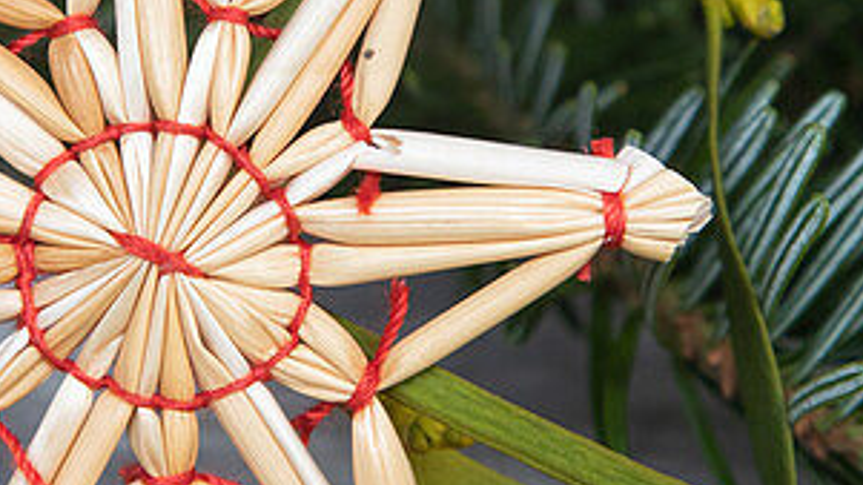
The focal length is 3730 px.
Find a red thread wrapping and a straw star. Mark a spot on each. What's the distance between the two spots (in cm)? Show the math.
Red thread wrapping: at (159, 259), depth ≈ 22.1 cm
Straw star: at (161, 216), depth ≈ 22.0 cm
Difference across the image ≈ 0.3 cm
Depth difference = 22.1 - 22.0 = 0.1 cm
Total distance = √(difference across the image² + depth difference²) = √(0.3² + 0.1²) = 0.3 cm
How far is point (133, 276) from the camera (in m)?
0.223
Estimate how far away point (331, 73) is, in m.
0.221
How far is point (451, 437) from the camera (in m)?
0.231
